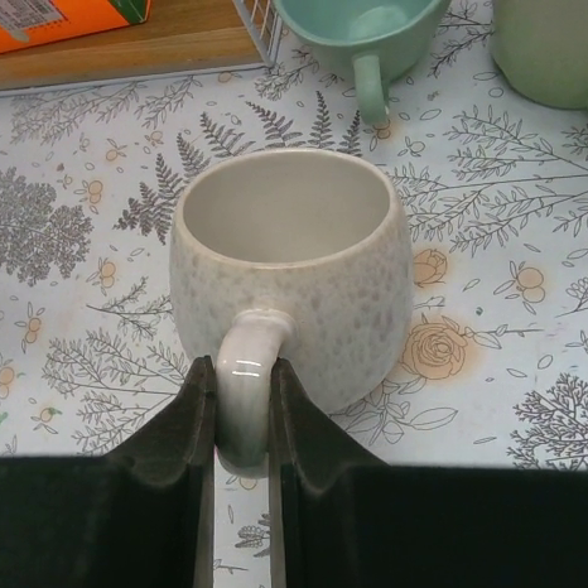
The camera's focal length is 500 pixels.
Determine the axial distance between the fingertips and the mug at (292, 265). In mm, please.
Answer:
23 mm
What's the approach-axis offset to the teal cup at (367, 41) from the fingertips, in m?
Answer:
0.137 m
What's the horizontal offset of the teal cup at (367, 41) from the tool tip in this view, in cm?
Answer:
right 4.9 cm
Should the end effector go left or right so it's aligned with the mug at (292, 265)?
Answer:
right
